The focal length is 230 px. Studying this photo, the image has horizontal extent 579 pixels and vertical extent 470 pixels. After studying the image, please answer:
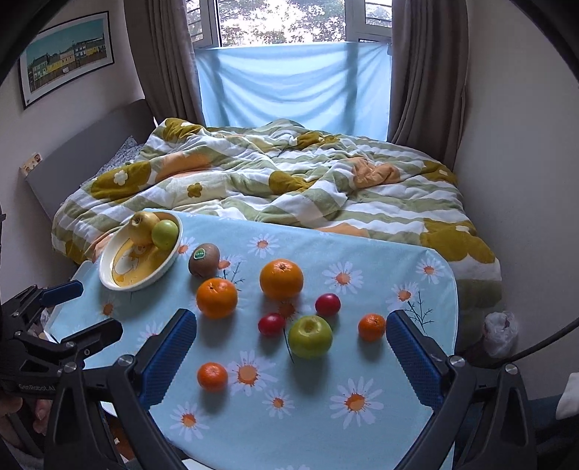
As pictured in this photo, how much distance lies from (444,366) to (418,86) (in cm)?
136.3

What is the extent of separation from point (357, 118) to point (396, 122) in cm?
27.5

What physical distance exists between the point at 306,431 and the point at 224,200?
0.75 metres

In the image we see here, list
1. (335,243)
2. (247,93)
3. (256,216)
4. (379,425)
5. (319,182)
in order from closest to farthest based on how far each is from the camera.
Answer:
(379,425), (335,243), (256,216), (319,182), (247,93)

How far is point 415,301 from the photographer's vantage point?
0.29 meters

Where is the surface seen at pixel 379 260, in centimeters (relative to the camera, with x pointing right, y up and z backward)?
(14.7, -4.0, -34.9)

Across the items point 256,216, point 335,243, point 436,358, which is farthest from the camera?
point 256,216

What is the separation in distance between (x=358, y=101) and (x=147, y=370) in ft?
5.13

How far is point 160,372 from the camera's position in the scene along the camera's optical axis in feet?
0.22

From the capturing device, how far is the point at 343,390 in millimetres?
214

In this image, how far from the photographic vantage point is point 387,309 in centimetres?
28.6

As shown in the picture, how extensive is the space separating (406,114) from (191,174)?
1176 millimetres

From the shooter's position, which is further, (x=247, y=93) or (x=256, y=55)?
(x=247, y=93)

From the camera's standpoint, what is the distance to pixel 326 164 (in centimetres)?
93.1

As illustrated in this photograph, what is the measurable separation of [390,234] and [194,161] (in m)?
0.84

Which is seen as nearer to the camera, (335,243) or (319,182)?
(335,243)

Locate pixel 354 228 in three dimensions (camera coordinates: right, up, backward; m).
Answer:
(0.183, 0.020, -0.624)

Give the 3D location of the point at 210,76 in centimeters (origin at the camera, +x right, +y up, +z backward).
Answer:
(-56.7, 115.2, -128.4)

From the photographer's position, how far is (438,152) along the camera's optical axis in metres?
1.11

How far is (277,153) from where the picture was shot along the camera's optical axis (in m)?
1.06

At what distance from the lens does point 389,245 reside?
37.2 cm

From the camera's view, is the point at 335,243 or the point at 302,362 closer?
the point at 302,362

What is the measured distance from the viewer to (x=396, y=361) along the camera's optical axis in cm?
23.1
